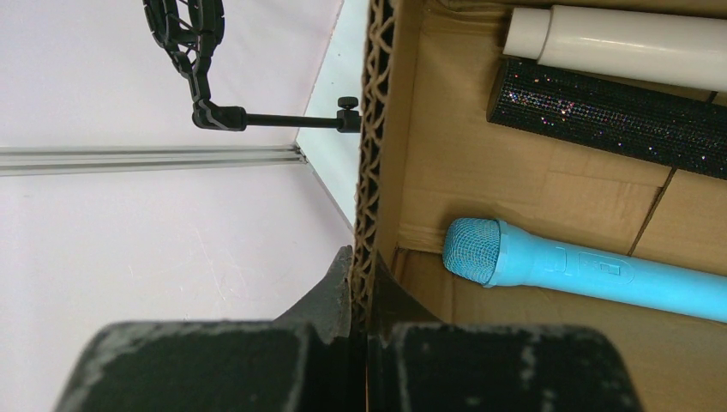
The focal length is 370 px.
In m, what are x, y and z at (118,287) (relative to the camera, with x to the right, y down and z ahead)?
(-0.330, 0.107, 0.488)

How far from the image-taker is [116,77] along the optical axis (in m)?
0.534

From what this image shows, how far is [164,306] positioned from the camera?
0.494 meters

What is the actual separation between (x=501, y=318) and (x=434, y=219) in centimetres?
7.7

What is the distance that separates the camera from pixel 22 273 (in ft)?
1.480

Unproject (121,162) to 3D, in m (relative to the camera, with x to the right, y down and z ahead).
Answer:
(-0.409, -0.073, 0.611)

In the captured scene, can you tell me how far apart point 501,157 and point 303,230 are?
51.5 cm

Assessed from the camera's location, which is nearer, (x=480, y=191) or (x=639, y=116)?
(x=639, y=116)

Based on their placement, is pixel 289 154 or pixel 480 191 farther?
pixel 289 154

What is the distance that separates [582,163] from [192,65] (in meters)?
0.306

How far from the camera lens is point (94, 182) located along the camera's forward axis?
582 mm

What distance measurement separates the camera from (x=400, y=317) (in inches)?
3.23

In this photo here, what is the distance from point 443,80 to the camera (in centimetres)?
22.2

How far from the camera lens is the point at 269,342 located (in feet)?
0.110

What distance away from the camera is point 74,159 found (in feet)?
1.870

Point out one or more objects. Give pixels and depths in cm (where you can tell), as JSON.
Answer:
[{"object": "matte white microphone", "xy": [633, 42], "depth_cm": 17.8}, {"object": "ring-cradle stand", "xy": [211, 114]}, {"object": "black sequinned microphone", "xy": [609, 116], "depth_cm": 20.1}, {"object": "smooth blue microphone", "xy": [584, 271], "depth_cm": 23.9}]

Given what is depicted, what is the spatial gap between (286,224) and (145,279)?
0.253 m

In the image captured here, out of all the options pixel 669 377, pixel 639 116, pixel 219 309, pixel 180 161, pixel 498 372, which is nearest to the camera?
pixel 498 372
